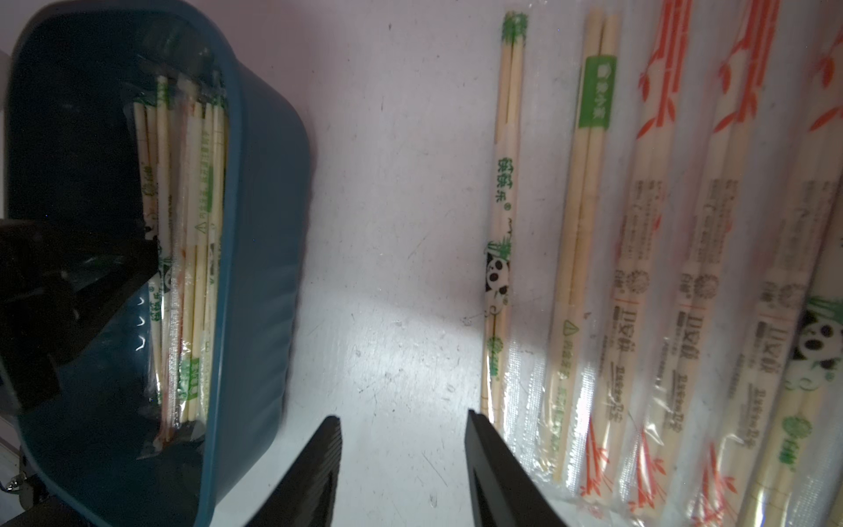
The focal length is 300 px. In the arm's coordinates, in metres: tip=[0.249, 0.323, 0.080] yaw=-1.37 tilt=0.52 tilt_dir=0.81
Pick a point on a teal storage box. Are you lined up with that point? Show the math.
Teal storage box: pixel (83, 48)
Spot straight below the gripper: (450, 359)
Offset right in the image ≈ -0.187 m
Offset up in the image ≈ 0.151 m
Image right, in the arm's axes = (cos(yaw), sin(yaw)) = (cos(-1.37), sin(-1.37)) = (0.199, -0.980)
Image up, in the arm's axes = (-sin(yaw), cos(yaw)) = (0.980, 0.199)
Move = offset right × image right + offset up × image up = -0.187 × (0.199, -0.980) + 0.151 × (0.980, 0.199) = (0.111, 0.213) m
Goal = tip + move = (0.249, 0.323) + (0.111, 0.213) = (0.360, 0.536) m
Length of the move = √(0.111² + 0.213²) = 0.240 m
Lined up (within 0.02 m)? 0.240 ≥ 0.02, so no
